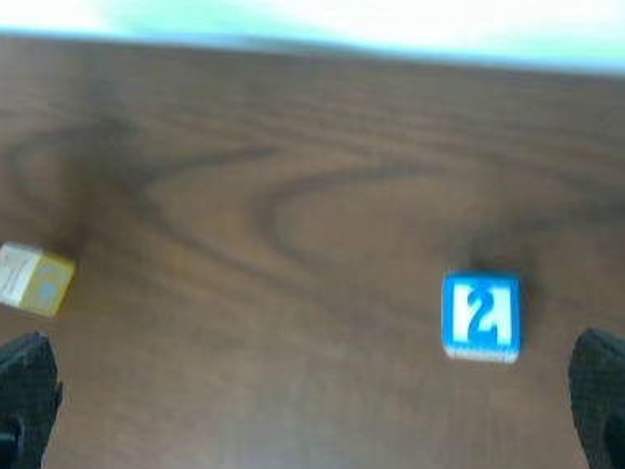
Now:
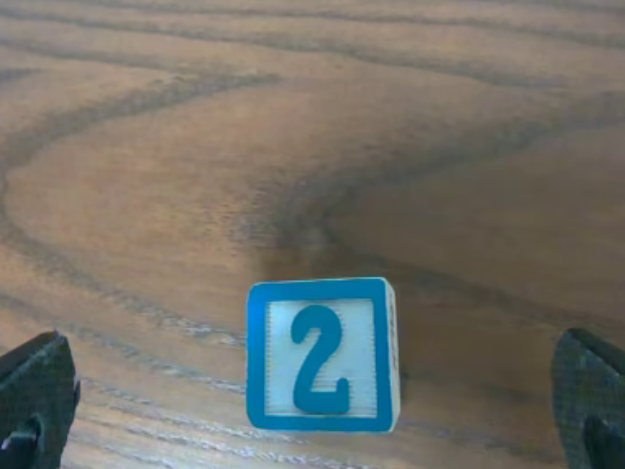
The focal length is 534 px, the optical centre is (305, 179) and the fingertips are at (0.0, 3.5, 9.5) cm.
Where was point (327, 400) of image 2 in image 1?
[485, 335]
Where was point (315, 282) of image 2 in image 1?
[481, 276]
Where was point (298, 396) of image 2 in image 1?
[470, 332]
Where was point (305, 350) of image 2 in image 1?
[474, 309]
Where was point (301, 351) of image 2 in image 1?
[472, 310]
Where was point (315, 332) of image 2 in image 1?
[479, 301]
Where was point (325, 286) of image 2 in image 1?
[487, 278]
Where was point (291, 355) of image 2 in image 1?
[466, 311]
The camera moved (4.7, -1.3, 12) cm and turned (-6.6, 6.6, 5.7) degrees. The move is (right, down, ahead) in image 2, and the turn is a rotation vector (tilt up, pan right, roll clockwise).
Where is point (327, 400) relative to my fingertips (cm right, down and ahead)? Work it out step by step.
Match in image 1: (485, 335)
Lens distortion: small
With the camera's turn undone = (485, 335) rotated by (6.6, -6.6, -5.7) degrees = (426, 252)
Disparity in y = 252 − 400 = -148 px
Pixels from centre = 252 − 179 = 73 px
Depth = (focal length × move down − pixels from centre × move ahead) ÷ disparity = (534 × (-1.3) − 73 × 12) ÷ (-148) = (-694.2 − 876) ÷ (-148) = -1570.2 ÷ (-148) = 10.6 cm
Right of the camera = (x − centre x) × depth ÷ focal length = (327 − 305) × 10.6 ÷ 534 = 0.4 cm
Down from the camera = (y − centre y) × depth ÷ focal length = (400 − 179) × 10.6 ÷ 534 = 4.4 cm
Offset = (right, down, depth) − fingertips = (0.4, 4.4, 10.6) − (0.0, 3.5, 9.5) = (0.4, 0.9, 1.1) cm
If I closed now, would that point be between the fingertips? maybe
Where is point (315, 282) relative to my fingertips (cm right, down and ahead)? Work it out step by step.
Match in image 1: (481, 276)
Lens distortion: small
With the camera's turn undone = (481, 276) rotated by (6.6, -6.6, -5.7) degrees = (419, 197)
Disparity in x = 419 − 315 = 104 px
Pixels from centre = 419 − 305 = 114 px
Depth = (focal length × move right − pixels from centre × move ahead) ÷ disparity = (534 × 4.7 − 114 × 12) ÷ 104 = (2509.8 − 1368) ÷ 104 = 1141.8 ÷ 104 = 11.0 cm
Right of the camera = (x − centre x) × depth ÷ focal length = (315 − 305) × 11.0 ÷ 534 = 0.2 cm
Down from the camera = (y − centre y) × depth ÷ focal length = (282 − 179) × 11.0 ÷ 534 = 2.1 cm
Offset = (right, down, depth) − fingertips = (0.2, 2.1, 11.0) − (0.0, 3.5, 9.5) = (0.2, -1.4, 1.5) cm
If I closed now, would that point be between the fingertips? no
